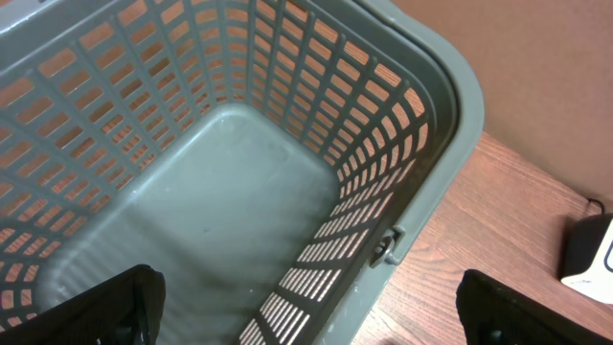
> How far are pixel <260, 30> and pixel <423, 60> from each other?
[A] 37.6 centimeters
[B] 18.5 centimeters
[B]
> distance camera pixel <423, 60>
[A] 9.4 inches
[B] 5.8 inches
[A]
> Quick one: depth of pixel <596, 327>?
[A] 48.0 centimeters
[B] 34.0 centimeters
[A]
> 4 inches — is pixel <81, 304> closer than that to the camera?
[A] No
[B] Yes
[B]
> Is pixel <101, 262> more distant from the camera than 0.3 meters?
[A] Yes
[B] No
[A]
